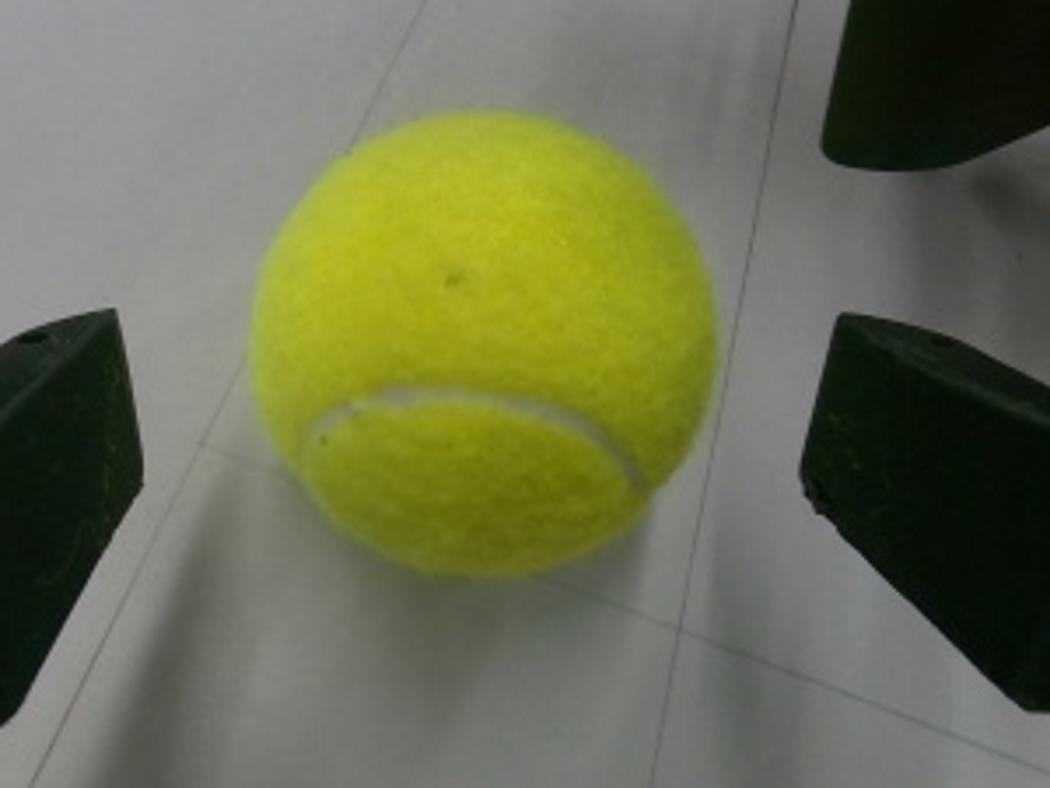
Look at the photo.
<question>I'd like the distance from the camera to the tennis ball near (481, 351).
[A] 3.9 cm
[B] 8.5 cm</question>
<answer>[B]</answer>
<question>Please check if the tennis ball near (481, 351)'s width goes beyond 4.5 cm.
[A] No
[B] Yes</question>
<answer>[B]</answer>
